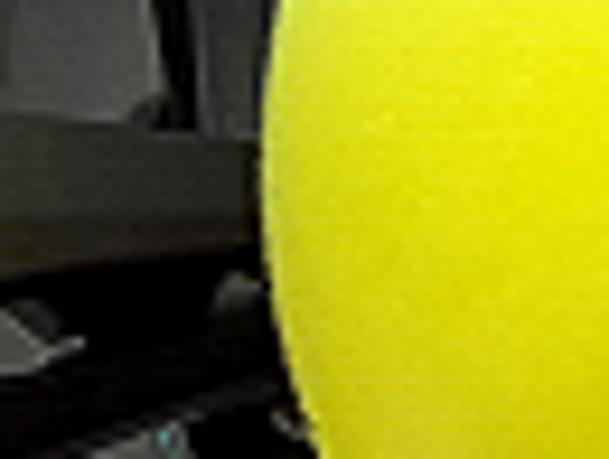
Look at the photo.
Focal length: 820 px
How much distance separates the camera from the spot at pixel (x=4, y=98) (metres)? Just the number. 0.548
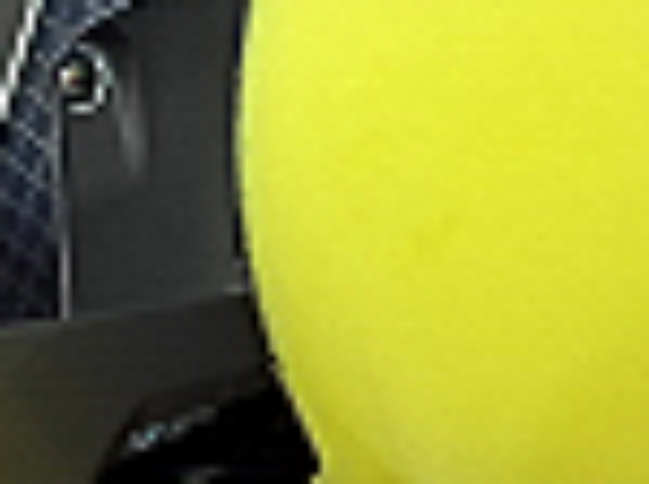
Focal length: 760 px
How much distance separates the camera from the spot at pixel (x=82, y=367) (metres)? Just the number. 0.179
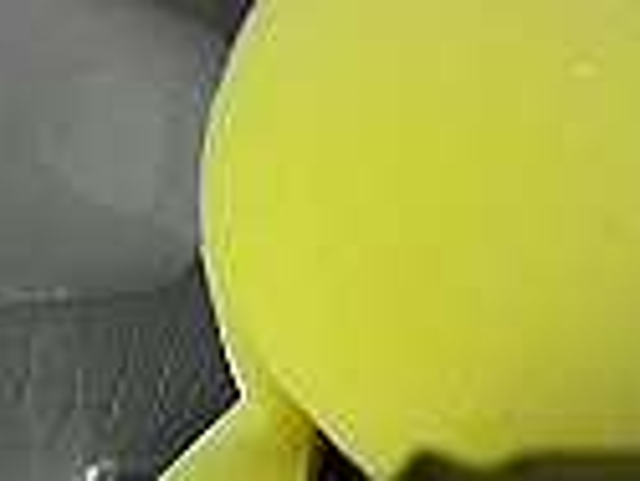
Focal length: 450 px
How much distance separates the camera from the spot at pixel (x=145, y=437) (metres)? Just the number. 0.921
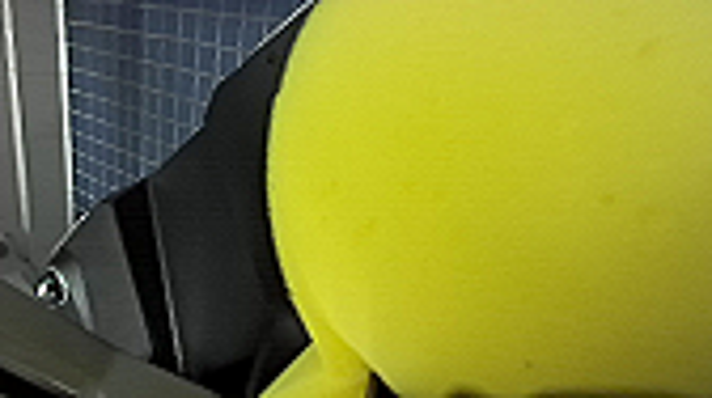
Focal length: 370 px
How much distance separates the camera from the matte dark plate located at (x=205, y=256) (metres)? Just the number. 0.381
